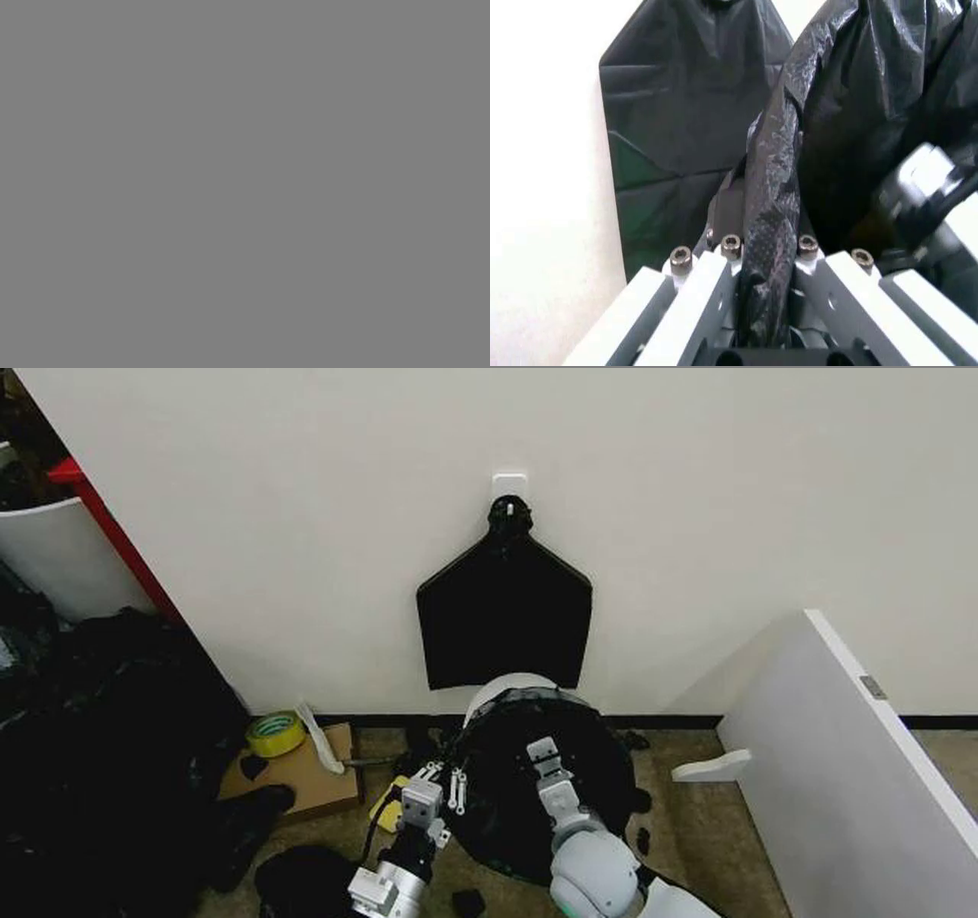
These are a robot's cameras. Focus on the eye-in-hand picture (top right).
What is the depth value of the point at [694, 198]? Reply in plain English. Relative to the camera, the point at [694, 198] sits at a depth of 37.4cm.
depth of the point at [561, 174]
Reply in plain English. The point at [561, 174] sits 31.9cm from the camera.
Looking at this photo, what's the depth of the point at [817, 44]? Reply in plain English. The point at [817, 44] is at a depth of 13.0cm.
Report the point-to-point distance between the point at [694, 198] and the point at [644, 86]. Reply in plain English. Measured in 3D, the distance from the point at [694, 198] to the point at [644, 86] is 13.7cm.
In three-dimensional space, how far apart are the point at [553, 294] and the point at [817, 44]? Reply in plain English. A string stretched from the point at [553, 294] to the point at [817, 44] would measure 41.0cm.
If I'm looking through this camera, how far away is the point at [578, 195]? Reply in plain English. The depth of the point at [578, 195] is 33.2cm.
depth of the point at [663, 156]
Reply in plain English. In camera coordinates, the point at [663, 156] has a depth of 34.7cm.
